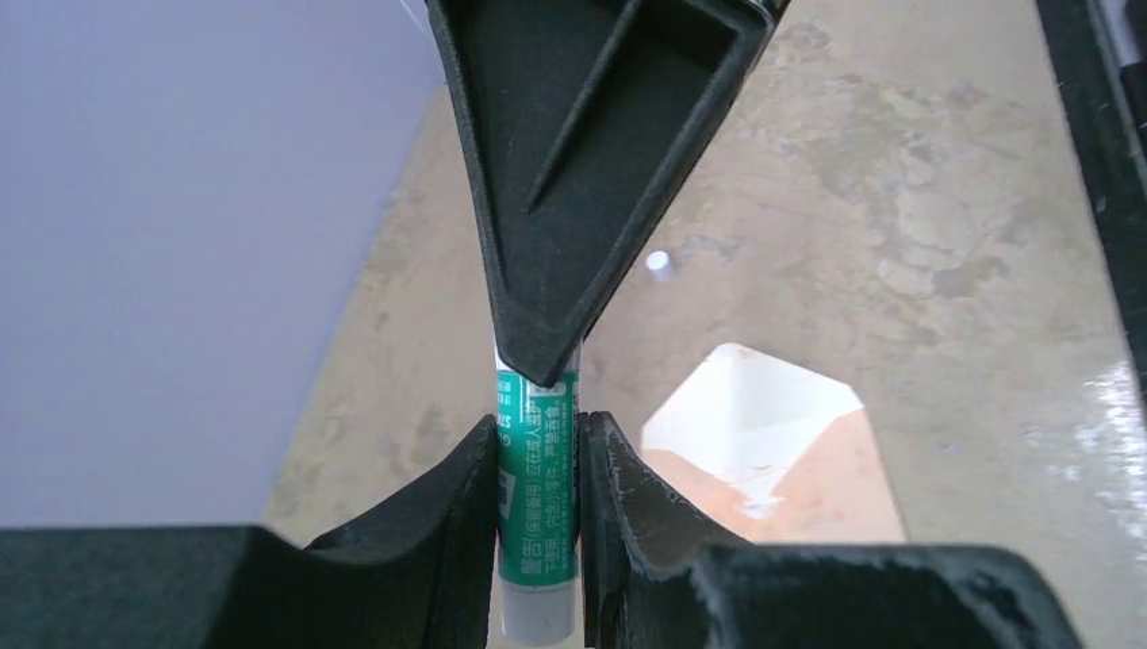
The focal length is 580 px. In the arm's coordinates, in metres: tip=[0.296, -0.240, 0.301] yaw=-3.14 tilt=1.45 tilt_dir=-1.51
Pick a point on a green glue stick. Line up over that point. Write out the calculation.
Green glue stick: pixel (539, 532)
Spot straight below the gripper: (551, 424)
Gap right in the picture ≈ 0.001 m
Gap up in the picture ≈ -0.029 m
Picture right, in the arm's axes = (cos(yaw), sin(yaw)) = (cos(-3.14), sin(-3.14)) = (-1.000, -0.002)
Picture up, in the arm's axes = (-sin(yaw), cos(yaw)) = (0.002, -1.000)
Move = gap right × picture right + gap up × picture up = 0.001 × (-1.000, -0.002) + (-0.029) × (0.002, -1.000) = (-0.001, 0.029) m
New position = tip + move = (0.296, -0.240) + (-0.001, 0.029) = (0.295, -0.211) m
Distance to move = √((-0.001)² + 0.029²) = 0.029 m
Lined up before moving (within 0.02 m)? 0.029 ≥ 0.02, so no
